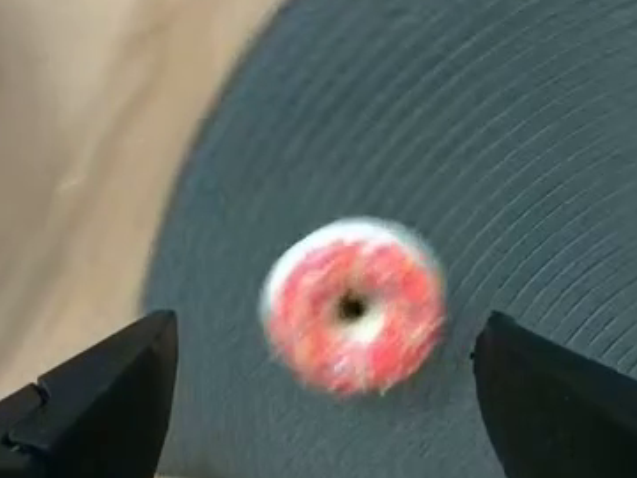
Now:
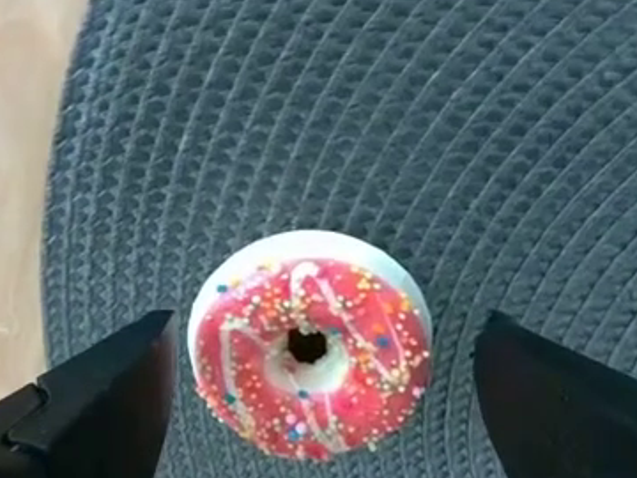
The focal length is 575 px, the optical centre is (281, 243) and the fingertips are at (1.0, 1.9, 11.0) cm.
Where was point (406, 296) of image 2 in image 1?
[433, 278]
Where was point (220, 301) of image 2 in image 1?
[301, 262]
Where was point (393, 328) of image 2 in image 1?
[421, 300]
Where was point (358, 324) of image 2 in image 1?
[395, 294]
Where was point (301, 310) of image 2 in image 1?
[356, 278]
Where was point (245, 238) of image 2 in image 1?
[322, 221]
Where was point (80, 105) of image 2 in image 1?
[220, 115]
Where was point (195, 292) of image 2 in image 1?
[280, 255]
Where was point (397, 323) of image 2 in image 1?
[424, 296]
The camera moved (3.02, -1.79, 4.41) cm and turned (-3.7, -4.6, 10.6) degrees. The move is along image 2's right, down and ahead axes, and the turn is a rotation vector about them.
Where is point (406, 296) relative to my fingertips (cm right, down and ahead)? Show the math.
Same point in image 1: (433, 278)
Lens distortion: small
With the camera's turn undone = (433, 278) rotated by (3.7, 4.6, -10.6) degrees = (484, 208)
Disparity in y = 208 - 296 = -88 px
Pixels from centre = 208 - 243 = -35 px
Depth = (focal length * move down - pixels from centre * move ahead) / disparity = (575 * (-1.79) - (-35) * 4.41) / (-88) = (-1029.25 - (-154.35)) / (-88) = -874.9 / (-88) = 9.9 cm
Right of the camera = (x - centre x) * depth / focal length = (406 - 281) * 9.9 / 575 = 2.2 cm
Down from the camera = (y - centre y) * depth / focal length = (296 - 243) * 9.9 / 575 = 0.9 cm
From the fingertips = (right, down, depth) - fingertips = (2.2, 0.9, 9.9) - (1.0, 1.9, 11.0) = (1.2, -1.0, -1.1) cm
Between the fingers? maybe
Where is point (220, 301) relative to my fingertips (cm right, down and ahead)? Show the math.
Same point in image 1: (301, 262)
Lens distortion: small
With the camera's turn undone = (301, 262) rotated by (3.7, 4.6, -10.6) degrees = (347, 217)
Disparity in x = 347 - 220 = 127 px
Pixels from centre = 347 - 281 = 66 px
Depth = (focal length * move right - pixels from centre * move ahead) / disparity = (575 * 3.02 - 66 * 4.41) / 127 = (1736.5 - 291.06) / 127 = 1445.44 / 127 = 11.4 cm
Right of the camera = (x - centre x) * depth / focal length = (220 - 281) * 11.4 / 575 = -1.2 cm
Down from the camera = (y - centre y) * depth / focal length = (301 - 243) * 11.4 / 575 = 1.1 cm
From the fingertips = (right, down, depth) - fingertips = (-1.2, 1.1, 11.4) - (1.0, 1.9, 11.0) = (-2.2, -0.8, 0.4) cm
Between the fingers? maybe
